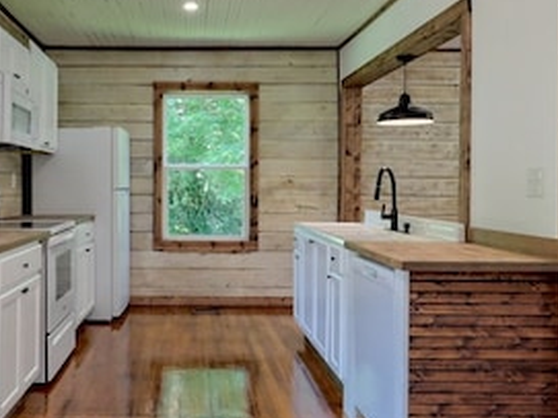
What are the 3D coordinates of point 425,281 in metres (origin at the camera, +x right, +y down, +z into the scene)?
(0.55, 0.28, 2.58)

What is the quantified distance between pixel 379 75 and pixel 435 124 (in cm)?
125

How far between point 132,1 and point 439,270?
3.19 metres

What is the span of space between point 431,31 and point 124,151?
290 centimetres

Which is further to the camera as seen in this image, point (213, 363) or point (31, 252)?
point (213, 363)

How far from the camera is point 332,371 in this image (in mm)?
4047

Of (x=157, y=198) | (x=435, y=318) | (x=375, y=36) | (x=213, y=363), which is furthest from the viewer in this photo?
(x=157, y=198)

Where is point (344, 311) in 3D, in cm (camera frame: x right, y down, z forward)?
(33, 55, 349)

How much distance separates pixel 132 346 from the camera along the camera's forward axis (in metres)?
4.64

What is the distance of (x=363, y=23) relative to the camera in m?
5.41

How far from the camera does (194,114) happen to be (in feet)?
20.5

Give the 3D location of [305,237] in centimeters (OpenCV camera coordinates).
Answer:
(16, 20, 449)

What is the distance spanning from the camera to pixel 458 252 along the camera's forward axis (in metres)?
2.93

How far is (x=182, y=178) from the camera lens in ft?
20.5

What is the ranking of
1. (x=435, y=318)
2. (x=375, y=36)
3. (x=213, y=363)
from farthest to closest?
1. (x=375, y=36)
2. (x=213, y=363)
3. (x=435, y=318)

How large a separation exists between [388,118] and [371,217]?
0.76 m

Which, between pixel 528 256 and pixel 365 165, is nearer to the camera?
pixel 528 256

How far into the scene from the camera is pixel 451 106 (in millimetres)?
6551

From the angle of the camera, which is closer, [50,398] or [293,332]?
[50,398]

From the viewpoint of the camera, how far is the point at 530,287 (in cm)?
265

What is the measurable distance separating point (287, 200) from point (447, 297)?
378 cm

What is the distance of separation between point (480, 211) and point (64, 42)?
419cm

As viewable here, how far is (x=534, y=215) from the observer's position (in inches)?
114
